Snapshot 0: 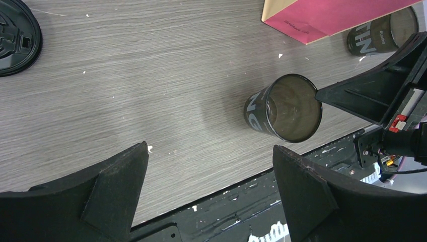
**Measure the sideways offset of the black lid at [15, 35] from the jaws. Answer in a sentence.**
To line the gripper up with the black lid at [15, 35], it needs to move 21.4 cm left.

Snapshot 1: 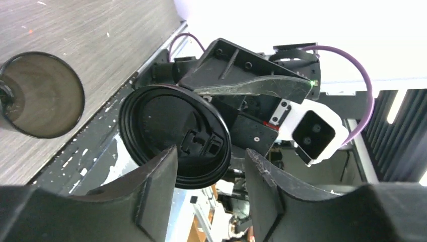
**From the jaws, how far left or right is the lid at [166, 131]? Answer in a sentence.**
The side-to-side move that centers the gripper on the lid at [166, 131] is 3.6 cm left.

